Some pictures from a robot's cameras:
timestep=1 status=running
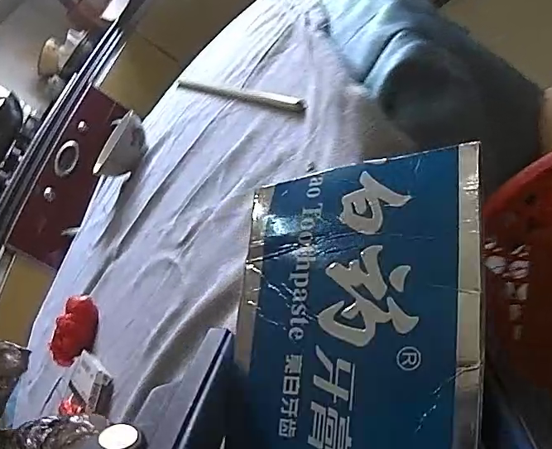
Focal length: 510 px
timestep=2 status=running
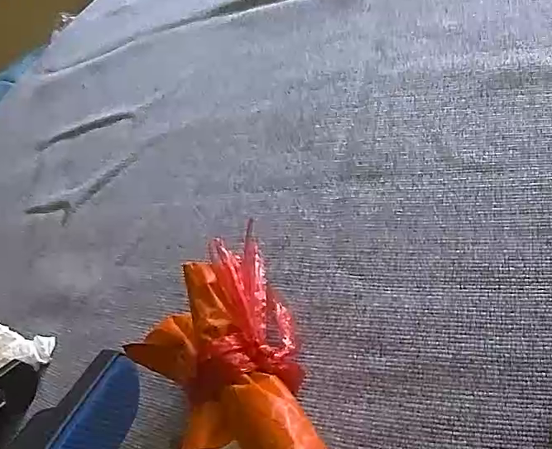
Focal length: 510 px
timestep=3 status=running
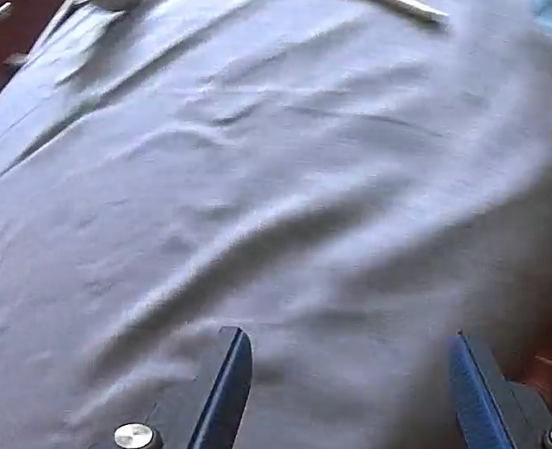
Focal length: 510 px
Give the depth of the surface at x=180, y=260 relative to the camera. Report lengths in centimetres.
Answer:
31.8 centimeters.
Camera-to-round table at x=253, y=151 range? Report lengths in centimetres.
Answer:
33.7 centimeters.
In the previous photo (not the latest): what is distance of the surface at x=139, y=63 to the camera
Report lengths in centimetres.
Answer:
35.3 centimeters.
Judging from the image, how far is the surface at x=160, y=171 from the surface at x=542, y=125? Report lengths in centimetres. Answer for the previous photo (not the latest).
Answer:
17.0 centimeters.
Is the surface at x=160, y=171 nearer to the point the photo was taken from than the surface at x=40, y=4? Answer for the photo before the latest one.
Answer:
Yes.
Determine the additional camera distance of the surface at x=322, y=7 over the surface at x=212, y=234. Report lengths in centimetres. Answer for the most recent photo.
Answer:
7.9 centimeters.
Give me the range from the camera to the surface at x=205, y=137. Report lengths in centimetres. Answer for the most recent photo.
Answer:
37.4 centimeters.
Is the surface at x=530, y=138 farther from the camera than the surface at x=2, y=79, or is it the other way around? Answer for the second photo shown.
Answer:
The surface at x=2, y=79.
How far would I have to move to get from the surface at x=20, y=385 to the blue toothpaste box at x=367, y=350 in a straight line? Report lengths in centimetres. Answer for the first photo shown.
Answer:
91.8 centimeters.
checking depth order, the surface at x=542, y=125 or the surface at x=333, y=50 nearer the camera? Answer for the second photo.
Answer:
The surface at x=542, y=125.
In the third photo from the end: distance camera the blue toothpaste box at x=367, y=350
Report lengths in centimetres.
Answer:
9.8 centimeters.
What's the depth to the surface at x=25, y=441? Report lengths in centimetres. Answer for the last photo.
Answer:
31.2 centimeters.
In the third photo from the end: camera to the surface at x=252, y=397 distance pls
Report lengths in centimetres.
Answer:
10.6 centimeters.
